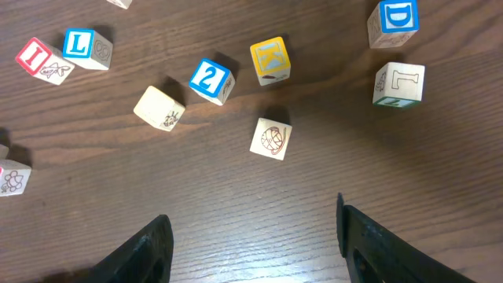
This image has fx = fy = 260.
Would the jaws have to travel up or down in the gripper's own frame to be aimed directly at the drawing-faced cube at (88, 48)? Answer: Up
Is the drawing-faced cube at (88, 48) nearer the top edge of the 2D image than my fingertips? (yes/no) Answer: Yes
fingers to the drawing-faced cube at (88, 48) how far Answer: 25.0 centimetres
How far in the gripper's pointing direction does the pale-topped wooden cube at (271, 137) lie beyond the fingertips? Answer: 13.0 centimetres
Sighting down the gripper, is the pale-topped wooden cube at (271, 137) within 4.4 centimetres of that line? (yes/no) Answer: Yes
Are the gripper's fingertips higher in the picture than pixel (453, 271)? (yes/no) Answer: Yes
